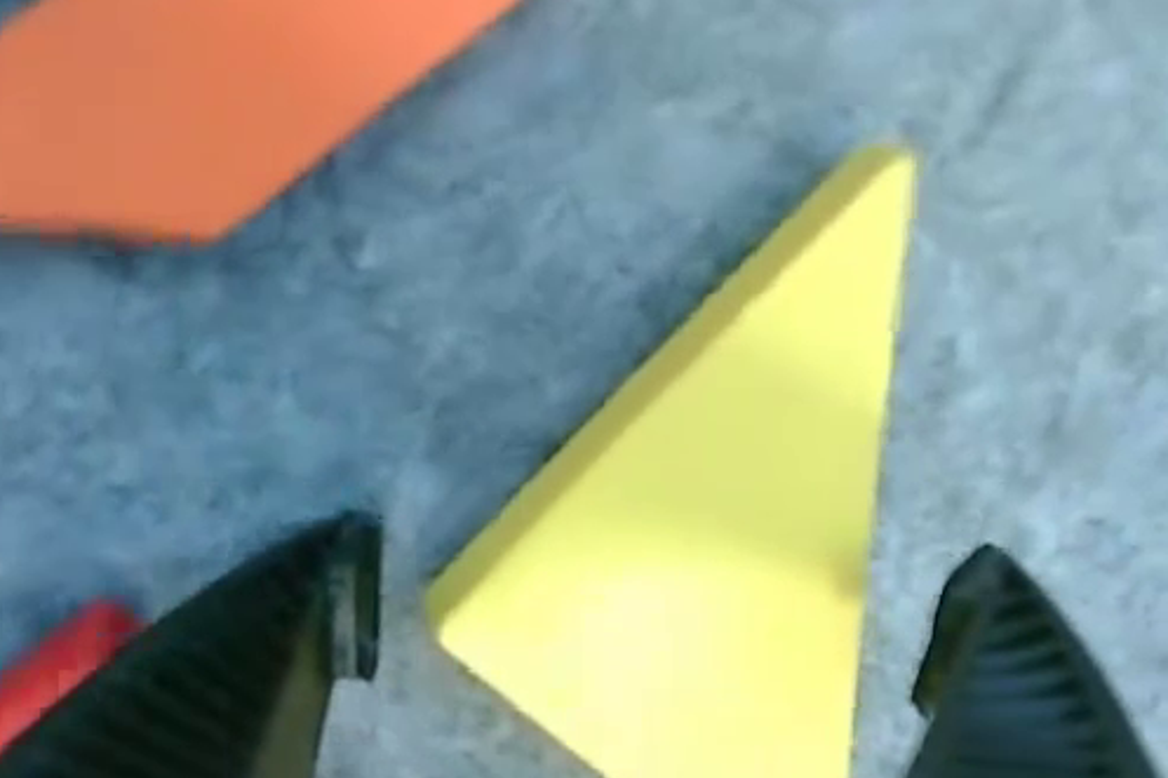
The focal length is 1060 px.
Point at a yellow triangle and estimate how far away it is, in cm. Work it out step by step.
Location: (736, 544)
Opposite edges: (523, 488), (873, 527)
Span in pixels = sqrt((873 - 523)^2 + (527 - 488)^2) = 352 px
Physical span: about 3.9 cm
Distance = focal length * physical span / span in pixels = 1060 * 3.9 / 352 = 11.7 cm
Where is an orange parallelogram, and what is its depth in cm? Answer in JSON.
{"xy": [217, 38], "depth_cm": 9.6}
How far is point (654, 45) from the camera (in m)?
0.11
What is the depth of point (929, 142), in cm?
11.7
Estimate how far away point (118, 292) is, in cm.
10.6
